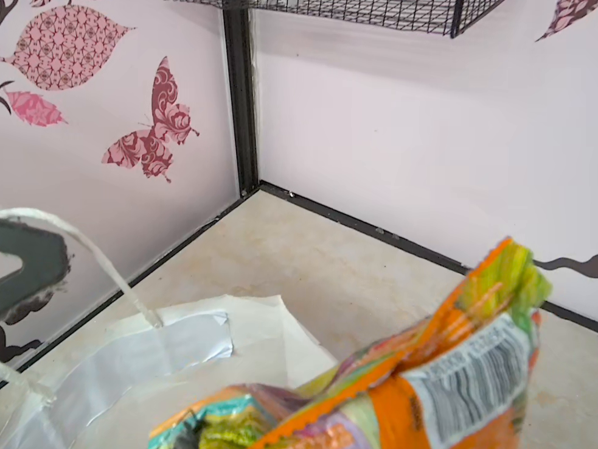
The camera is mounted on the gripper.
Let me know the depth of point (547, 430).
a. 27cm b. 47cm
b
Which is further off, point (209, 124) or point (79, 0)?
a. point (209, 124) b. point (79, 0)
a
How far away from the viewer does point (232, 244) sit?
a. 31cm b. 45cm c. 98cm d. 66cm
d
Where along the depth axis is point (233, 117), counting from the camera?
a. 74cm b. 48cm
a
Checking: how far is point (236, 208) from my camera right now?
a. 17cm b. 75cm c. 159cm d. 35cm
b
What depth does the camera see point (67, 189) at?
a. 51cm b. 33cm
a
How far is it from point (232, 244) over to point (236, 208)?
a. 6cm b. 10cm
b
